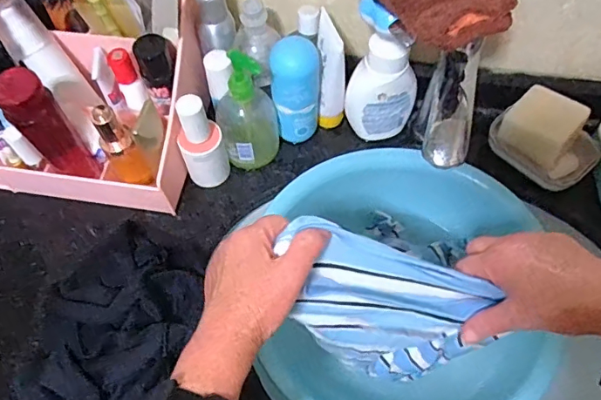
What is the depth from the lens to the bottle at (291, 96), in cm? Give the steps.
Edges: (292, 34), (300, 143)
Real span across the line of sight ≈ 12.5 cm
Apparent span = sqrt((300 - 292)^2 + (143 - 34)^2) = 109 px
Focal length ≈ 490 px
Depth = focal length * real span / apparent span = 490 * 12.5 / 109 = 56.2 cm
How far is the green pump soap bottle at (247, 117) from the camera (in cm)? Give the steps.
Edges: (227, 52), (265, 165)
Real span across the line of sight ≈ 13.5 cm
Apparent span = sqrt((265 - 227)^2 + (165 - 52)^2) = 119 px
Depth = focal length * real span / apparent span = 490 * 13.5 / 119 = 55.6 cm
